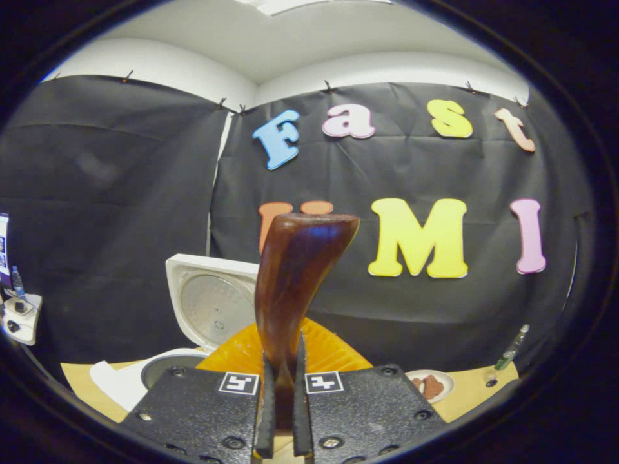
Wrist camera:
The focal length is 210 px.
Q: Could you estimate how far point 289,190 is from the camera? Answer in centimetres. Number only.
A: 80.7
Q: Could you estimate how far the wooden spoon at pixel 293,283 is from the camera? Answer in centimetres. Number only.
A: 7.7
Q: Could you estimate how far point 353,381 is from the camera? Answer in centimetres. Number only.
A: 6.3
Q: Could you estimate how far point 411,169 is from the camera? Answer in centimetres. Number only.
A: 69.2
Q: Could you estimate how far point 140,308 is from the camera? Answer in centimetres. Number only.
A: 68.9
Q: Could you estimate how far point 138,292 is from the camera? Answer in centimetres. Number only.
A: 70.2
Q: point 362,236 or point 181,169 nearer to camera
A: point 362,236
